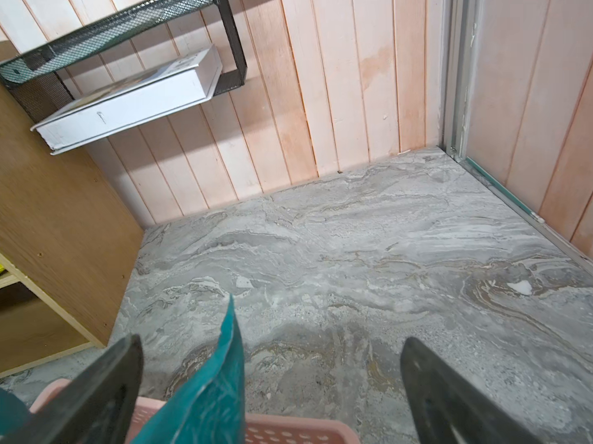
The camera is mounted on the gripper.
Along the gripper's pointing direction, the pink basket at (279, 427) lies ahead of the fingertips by 6 cm.
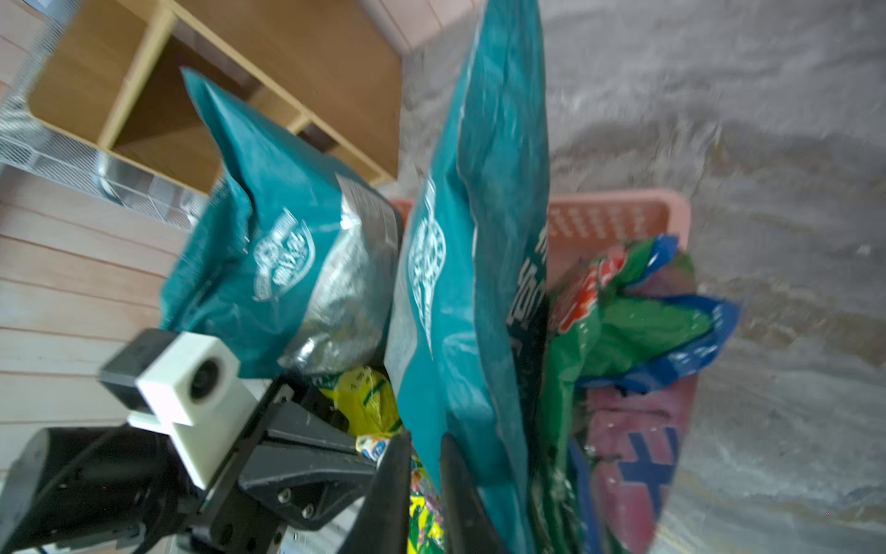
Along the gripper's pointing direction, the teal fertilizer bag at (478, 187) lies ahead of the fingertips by 3 cm.
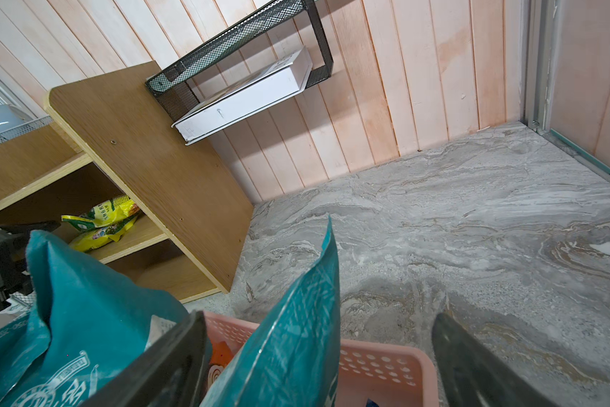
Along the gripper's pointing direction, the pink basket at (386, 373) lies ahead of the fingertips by 8 cm.
